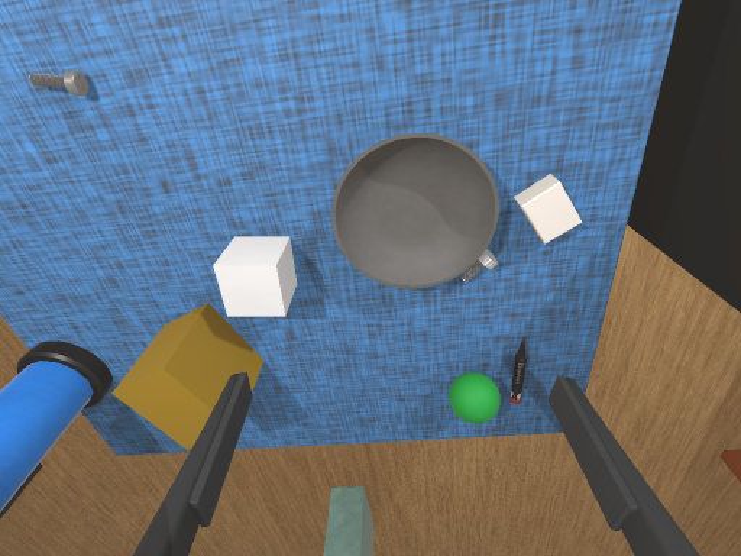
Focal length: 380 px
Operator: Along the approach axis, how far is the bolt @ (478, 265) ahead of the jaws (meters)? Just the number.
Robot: 0.203
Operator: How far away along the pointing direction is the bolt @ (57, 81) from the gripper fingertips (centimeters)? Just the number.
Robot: 21.3
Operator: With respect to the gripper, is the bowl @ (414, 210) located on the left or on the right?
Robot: right
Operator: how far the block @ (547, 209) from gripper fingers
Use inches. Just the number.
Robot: 9.1
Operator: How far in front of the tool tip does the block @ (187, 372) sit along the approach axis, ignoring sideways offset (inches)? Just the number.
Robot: 5.7
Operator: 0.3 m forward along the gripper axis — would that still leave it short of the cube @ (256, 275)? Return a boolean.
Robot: false
